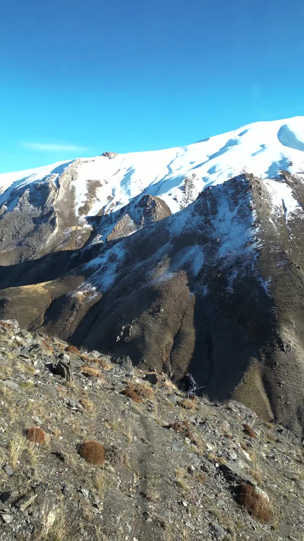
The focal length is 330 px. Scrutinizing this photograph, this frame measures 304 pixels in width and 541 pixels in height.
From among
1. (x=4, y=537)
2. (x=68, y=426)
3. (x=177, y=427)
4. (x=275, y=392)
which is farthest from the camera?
(x=275, y=392)

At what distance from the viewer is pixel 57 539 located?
8539mm

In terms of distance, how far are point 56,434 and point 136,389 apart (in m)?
10.9

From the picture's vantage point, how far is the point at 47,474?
10391mm

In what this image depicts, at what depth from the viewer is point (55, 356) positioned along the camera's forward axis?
890 inches

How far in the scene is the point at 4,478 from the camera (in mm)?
9430

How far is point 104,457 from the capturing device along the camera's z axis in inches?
505

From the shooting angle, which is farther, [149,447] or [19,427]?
[149,447]

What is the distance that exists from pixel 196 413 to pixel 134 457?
10.8 metres

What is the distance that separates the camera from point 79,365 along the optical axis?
24266 mm

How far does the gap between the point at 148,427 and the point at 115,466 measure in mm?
5304

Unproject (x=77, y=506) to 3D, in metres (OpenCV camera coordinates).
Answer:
(-2.20, 6.98, 9.87)

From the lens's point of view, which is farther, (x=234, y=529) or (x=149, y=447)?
(x=149, y=447)

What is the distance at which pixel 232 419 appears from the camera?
2678cm

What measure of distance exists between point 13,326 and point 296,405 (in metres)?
58.6

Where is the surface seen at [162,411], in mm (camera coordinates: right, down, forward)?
(703, 9163, 21719)

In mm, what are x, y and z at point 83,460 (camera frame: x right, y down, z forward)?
(-2500, 6915, 12125)

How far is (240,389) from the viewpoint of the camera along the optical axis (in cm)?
7019

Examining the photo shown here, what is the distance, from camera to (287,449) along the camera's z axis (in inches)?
1037

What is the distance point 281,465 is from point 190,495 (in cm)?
1144

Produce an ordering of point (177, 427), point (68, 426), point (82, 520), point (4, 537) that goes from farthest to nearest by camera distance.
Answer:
point (177, 427), point (68, 426), point (82, 520), point (4, 537)

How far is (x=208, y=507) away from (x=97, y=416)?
6.15 metres

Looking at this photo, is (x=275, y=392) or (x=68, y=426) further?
(x=275, y=392)
